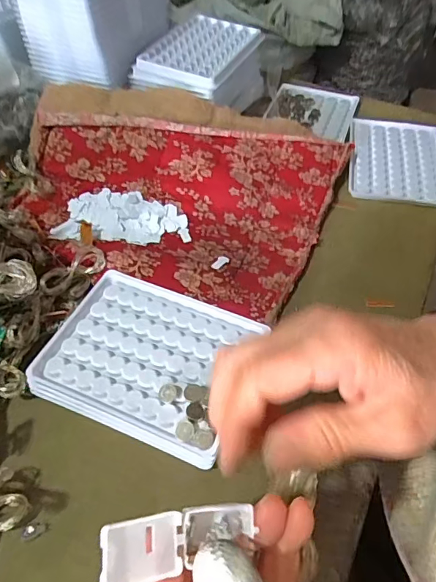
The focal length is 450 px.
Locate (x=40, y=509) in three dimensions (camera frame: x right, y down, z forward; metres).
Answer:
(-0.099, 0.122, 0.265)

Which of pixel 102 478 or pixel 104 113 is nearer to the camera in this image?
pixel 102 478

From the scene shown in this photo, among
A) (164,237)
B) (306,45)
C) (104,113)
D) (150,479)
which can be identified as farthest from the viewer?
(306,45)

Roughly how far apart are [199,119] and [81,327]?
0.767ft

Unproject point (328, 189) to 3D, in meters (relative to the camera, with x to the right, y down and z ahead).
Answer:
(0.102, -0.092, 0.408)

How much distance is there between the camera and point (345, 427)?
0.186 m

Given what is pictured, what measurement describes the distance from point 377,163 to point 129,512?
1.243 ft

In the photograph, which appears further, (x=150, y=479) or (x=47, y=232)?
(x=47, y=232)

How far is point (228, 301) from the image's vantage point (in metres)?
0.340

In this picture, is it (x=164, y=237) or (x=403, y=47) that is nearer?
(x=164, y=237)

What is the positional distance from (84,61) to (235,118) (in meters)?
0.153

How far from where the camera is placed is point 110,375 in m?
0.292

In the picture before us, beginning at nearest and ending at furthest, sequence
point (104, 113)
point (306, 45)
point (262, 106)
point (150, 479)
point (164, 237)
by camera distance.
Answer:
1. point (150, 479)
2. point (164, 237)
3. point (104, 113)
4. point (262, 106)
5. point (306, 45)

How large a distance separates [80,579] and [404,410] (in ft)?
0.617

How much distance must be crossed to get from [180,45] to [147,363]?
1.134 ft

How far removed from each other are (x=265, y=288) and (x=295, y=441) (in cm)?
17.0

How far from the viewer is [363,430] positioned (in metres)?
0.184

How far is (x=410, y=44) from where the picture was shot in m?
1.493

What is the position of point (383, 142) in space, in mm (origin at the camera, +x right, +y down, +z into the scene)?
(179, -160, 474)

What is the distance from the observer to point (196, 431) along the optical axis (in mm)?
262

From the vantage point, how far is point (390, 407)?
7.19 inches

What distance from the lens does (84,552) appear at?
0.821 ft

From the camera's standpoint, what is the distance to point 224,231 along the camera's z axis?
39.0 centimetres
